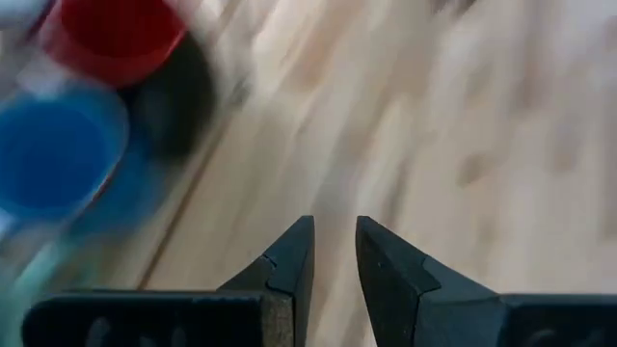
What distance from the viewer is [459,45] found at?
1.411ft

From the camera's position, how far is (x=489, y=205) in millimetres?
353

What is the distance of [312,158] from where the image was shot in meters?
0.354

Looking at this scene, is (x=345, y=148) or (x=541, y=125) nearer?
(x=345, y=148)

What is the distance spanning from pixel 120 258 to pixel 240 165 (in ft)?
0.474

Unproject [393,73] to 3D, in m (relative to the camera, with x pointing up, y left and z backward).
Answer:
(0.133, -0.108, -0.404)

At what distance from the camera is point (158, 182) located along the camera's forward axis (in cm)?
31.6

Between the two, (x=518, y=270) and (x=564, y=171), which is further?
(x=564, y=171)

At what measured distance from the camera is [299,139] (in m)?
0.360

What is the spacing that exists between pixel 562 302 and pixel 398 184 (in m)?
0.324

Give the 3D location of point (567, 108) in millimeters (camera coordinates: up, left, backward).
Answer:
(90, -341, -410)

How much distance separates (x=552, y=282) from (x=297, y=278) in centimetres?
38.4

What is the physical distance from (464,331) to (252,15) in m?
0.452

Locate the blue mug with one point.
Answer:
(53,153)

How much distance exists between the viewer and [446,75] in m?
0.411

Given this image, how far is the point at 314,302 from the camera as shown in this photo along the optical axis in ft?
0.993

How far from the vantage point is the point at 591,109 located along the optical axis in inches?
16.24
